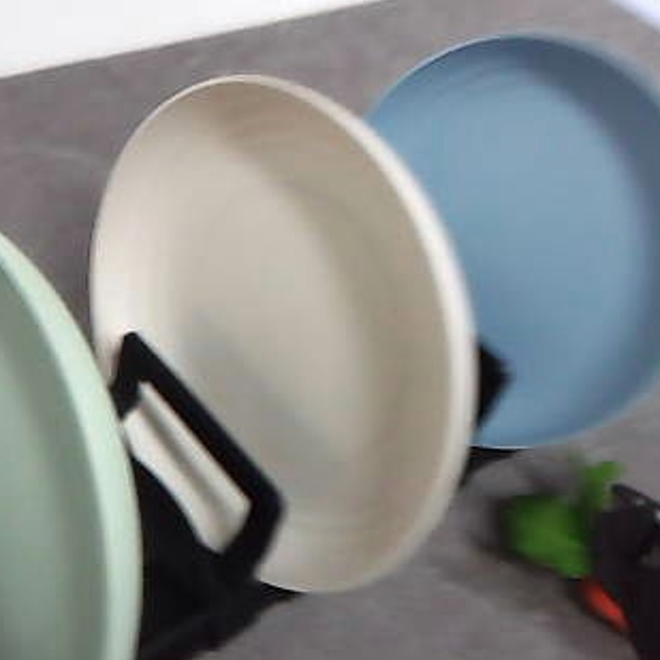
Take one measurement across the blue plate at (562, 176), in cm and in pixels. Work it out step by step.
Real size ≈ 18.6 cm
Opposite edges: (501, 37), (623, 408)
Apparent size = sqrt((623 - 501)^2 + (408 - 37)^2) = 391 px
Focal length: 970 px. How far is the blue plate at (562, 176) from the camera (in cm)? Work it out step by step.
Distance from the camera = focal length * real size / apparent size = 970 * 18.6 / 391 = 46.1 cm
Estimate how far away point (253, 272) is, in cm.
41.4
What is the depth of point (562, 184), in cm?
46.9
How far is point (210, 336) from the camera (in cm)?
43.8
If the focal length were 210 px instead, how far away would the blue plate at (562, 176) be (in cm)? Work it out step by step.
Distance from the camera = focal length * real size / apparent size = 210 * 18.6 / 391 = 10.0 cm
